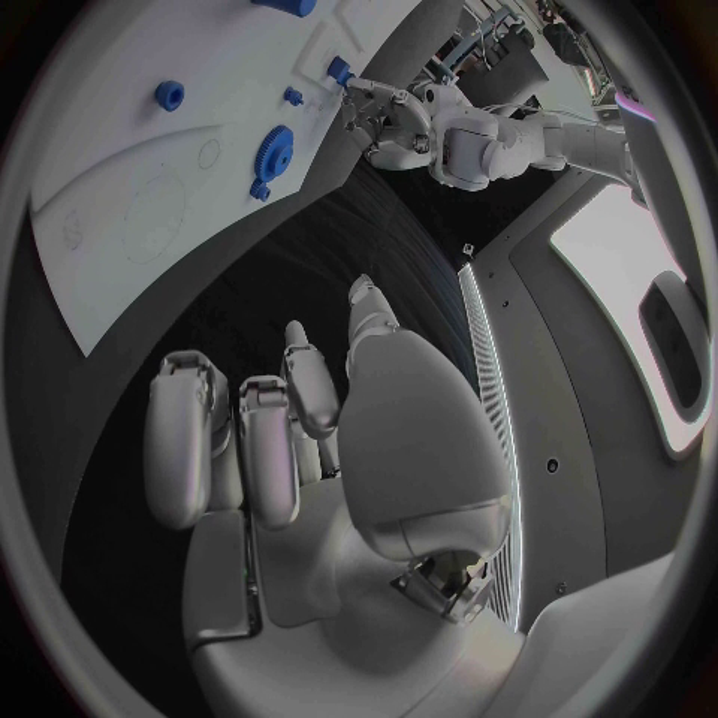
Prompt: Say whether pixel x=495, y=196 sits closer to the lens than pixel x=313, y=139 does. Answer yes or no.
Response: No

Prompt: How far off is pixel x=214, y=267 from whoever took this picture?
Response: Roughly 0.24 meters

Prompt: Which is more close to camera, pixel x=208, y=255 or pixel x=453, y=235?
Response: Pixel x=208, y=255

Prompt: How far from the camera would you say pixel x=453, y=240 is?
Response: Roughly 2.62 meters

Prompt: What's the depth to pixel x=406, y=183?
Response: Roughly 2.28 meters

